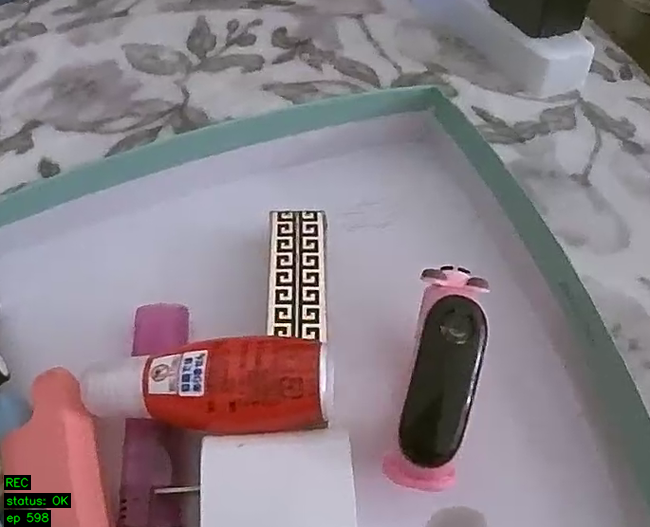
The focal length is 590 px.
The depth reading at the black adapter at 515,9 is twenty-nine centimetres.
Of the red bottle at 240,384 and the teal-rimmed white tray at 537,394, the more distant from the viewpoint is the teal-rimmed white tray.
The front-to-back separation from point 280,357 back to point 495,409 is three centimetres.
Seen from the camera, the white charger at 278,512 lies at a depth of fourteen centimetres.
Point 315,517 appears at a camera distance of fourteen centimetres.
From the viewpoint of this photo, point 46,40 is thirty-four centimetres away.
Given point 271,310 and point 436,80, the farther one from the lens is point 436,80.
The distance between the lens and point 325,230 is twenty-one centimetres.
